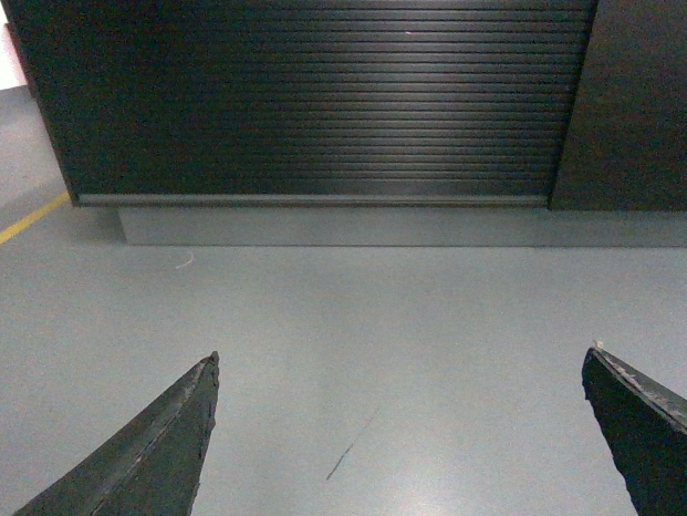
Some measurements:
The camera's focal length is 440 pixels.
the checkout at (x=314, y=99) range from camera: 108.4 centimetres
estimated 3D distance, the point at (x=401, y=32) to the checkout at (x=314, y=99): 24.8 centimetres
camera depth of the point at (x=401, y=32): 100.7 centimetres
point-to-point distance the point at (x=499, y=468)–the point at (x=401, y=111): 81.0 centimetres
lens-to-point at (x=291, y=471) distance: 70.1 centimetres
